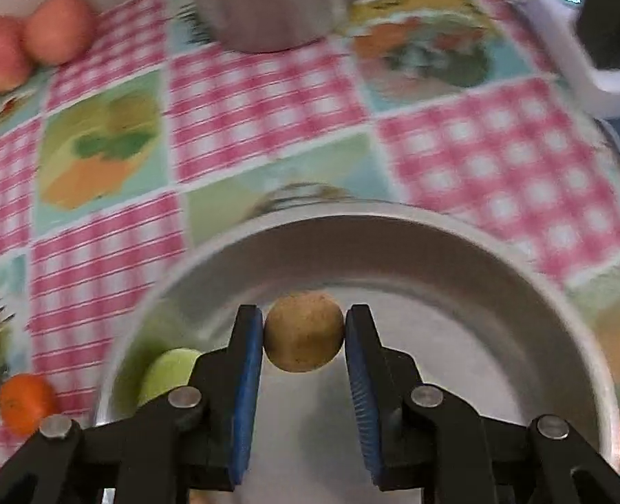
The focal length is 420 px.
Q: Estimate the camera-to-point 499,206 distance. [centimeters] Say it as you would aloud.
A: Twenty-one centimetres.
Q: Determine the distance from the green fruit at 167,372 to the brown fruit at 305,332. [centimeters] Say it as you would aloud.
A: Eight centimetres.
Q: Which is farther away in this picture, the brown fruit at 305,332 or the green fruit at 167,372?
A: The green fruit.
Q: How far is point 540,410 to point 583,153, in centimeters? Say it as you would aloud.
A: Fifteen centimetres.
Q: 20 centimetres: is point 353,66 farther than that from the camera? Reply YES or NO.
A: YES.
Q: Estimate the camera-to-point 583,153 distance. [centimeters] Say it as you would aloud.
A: Twenty-one centimetres.
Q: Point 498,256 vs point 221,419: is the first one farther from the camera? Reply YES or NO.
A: YES.
